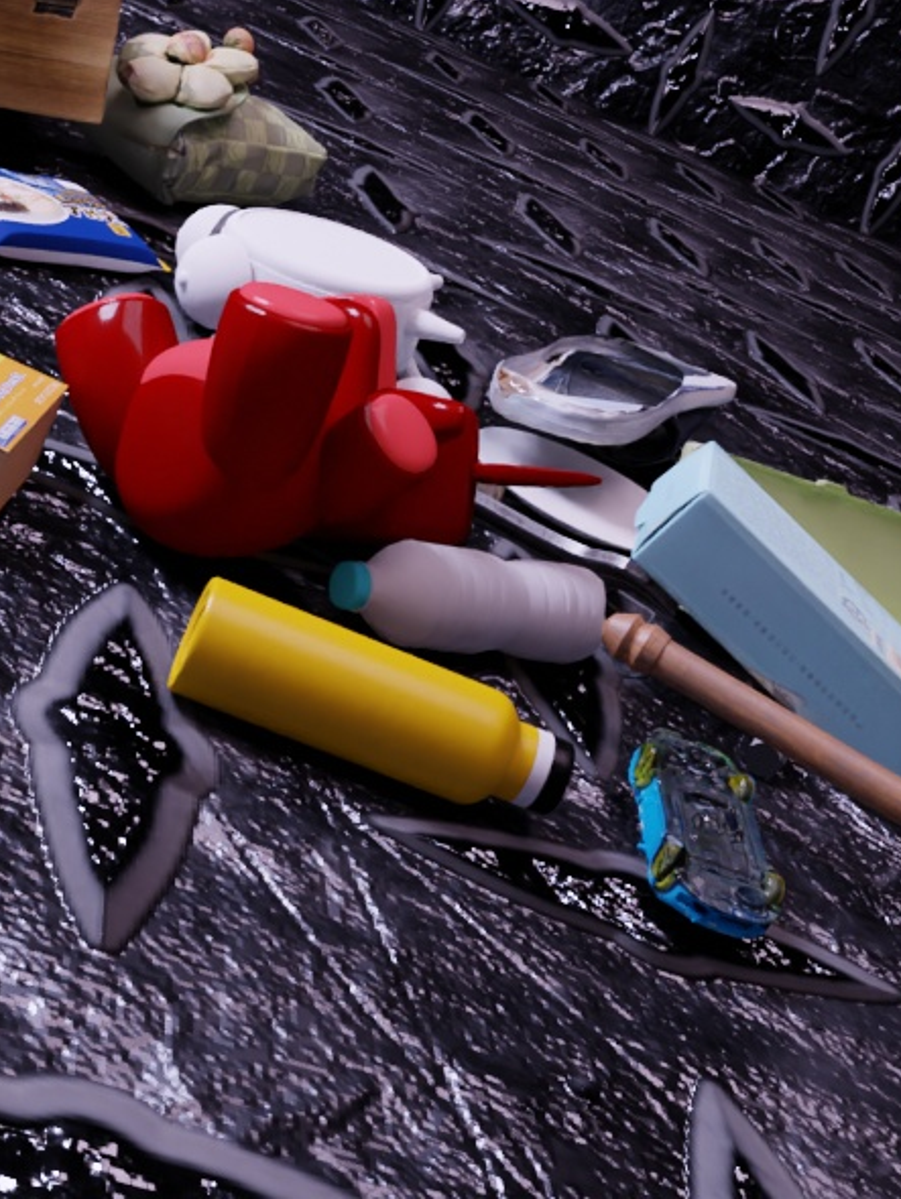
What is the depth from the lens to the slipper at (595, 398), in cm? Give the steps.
Opposite edges: (487, 395), (735, 384)
True span across the view ≈ 15.1 cm
Span in pixels = √((735 - 487)² + (395 - 384)²) = 248 px
Focal length ≈ 1870 px
Distance = focal length · true span / span in pixels = 1870 · 15.1 / 248 = 113.9 cm
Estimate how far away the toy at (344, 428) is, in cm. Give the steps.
Opposite edges: (117, 496), (595, 476)
True span across the view ≈ 20.3 cm
Span in pixels = √((595 - 117)² + (496 - 476)²) = 478 px
Distance = focal length · true span / span in pixels = 1870 · 20.3 / 478 = 79.4 cm
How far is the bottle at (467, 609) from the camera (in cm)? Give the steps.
Opposite edges: (328, 583), (605, 622)
True span across the view ≈ 11.8 cm
Span in pixels = √((605 - 328)² + (622 - 583)²) = 280 px
Distance = focal length · true span / span in pixels = 1870 · 11.8 / 280 = 78.8 cm
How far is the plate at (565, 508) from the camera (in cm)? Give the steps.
Opposite edges: (478, 446), (634, 527)
True span across the view ≈ 9.8 cm
Span in pixels = √((634 - 478)² + (527 - 446)²) = 176 px
Distance = focal length · true span / span in pixels = 1870 · 9.8 / 176 = 104.1 cm
